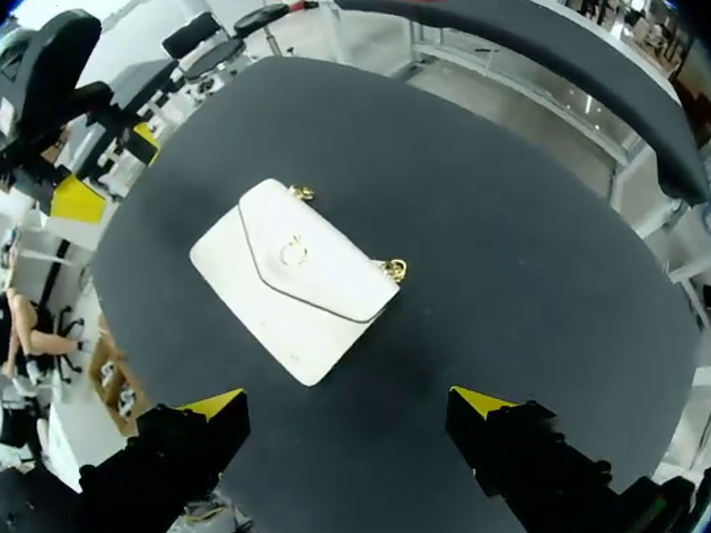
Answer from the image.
1. For this image, determine the depth of the surface at (406, 217). No need to be exact. Tell me briefly.
Maybe 337 millimetres.
2. Please identify which of the surface at (515, 146) and the surface at (419, 397) is nearest the camera. Answer in a sentence.
The nearer one is the surface at (419, 397).
3. Checking: how far is the surface at (363, 394) from my camera right now? No need to be exact. Tell me briefly.
Roughly 280 millimetres.
4. Give me the depth of the surface at (249, 257). No need to be exact. Tell me briefly.
About 270 millimetres.
